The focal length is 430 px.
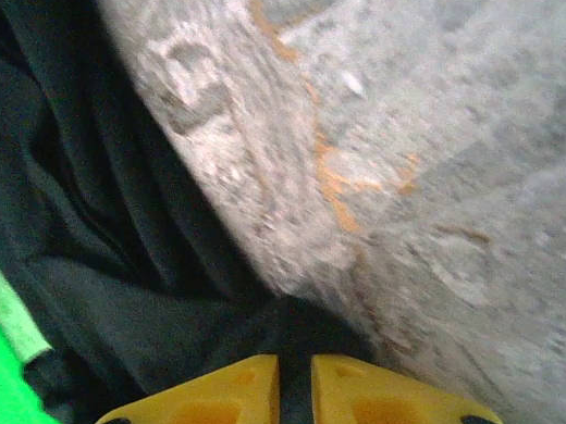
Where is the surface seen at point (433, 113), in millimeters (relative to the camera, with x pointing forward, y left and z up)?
(60, -21, 14)

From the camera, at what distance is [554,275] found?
0.189 feet

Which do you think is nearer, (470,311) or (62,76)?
(470,311)

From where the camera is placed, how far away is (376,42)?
0.061 metres

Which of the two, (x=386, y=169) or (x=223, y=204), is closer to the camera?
(x=386, y=169)

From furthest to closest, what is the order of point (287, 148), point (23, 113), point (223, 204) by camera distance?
point (23, 113), point (223, 204), point (287, 148)

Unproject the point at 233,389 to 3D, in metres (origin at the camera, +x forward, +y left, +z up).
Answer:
(0.073, 0.009, -0.031)

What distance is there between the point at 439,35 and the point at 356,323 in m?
0.058

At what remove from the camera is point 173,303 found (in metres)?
0.124

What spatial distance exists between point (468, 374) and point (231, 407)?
4.2cm

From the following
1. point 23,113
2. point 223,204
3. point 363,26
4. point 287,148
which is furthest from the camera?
point 23,113

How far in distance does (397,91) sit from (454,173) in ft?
0.048

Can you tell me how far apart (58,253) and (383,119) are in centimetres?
13.5

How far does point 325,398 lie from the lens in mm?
70

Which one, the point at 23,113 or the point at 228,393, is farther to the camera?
the point at 23,113

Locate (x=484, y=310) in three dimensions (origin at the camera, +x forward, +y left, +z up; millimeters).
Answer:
(67, -32, -16)

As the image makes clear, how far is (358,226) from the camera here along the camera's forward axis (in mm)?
78

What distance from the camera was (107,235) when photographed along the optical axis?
13.5 centimetres

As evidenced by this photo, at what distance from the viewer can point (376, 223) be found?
75 millimetres

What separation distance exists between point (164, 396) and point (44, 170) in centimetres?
10.4

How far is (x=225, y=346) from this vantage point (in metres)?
0.120

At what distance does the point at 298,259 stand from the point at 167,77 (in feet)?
0.168

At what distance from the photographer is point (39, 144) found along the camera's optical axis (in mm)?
144
